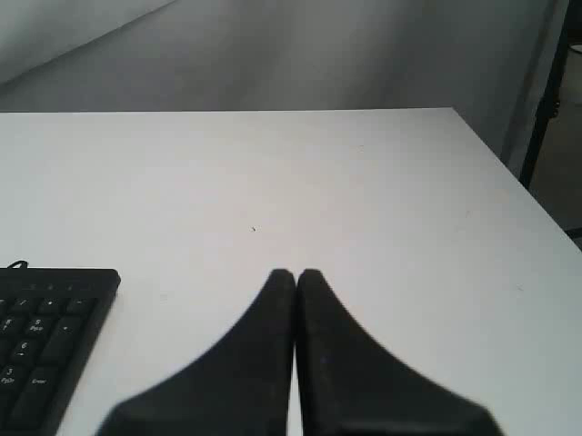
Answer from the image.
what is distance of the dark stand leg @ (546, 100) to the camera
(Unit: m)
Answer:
Approximately 0.869 m.
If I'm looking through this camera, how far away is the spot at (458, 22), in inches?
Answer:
Its depth is about 33.4 in.
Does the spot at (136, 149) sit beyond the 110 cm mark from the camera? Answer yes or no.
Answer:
no
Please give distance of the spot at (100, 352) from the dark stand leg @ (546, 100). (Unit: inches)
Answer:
Roughly 35.0 in.
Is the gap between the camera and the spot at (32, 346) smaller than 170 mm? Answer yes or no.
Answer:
no
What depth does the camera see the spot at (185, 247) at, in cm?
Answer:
Roughly 40.0 cm from the viewpoint.
